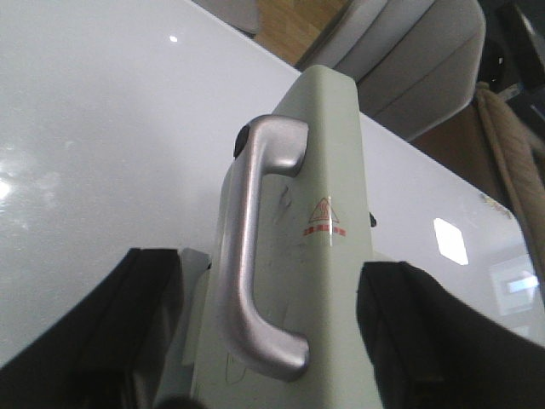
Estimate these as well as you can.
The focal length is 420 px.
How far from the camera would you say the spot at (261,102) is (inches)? 24.3
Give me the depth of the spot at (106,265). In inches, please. 14.7
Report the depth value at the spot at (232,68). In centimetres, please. 61.1
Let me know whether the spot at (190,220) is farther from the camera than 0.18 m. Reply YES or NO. YES
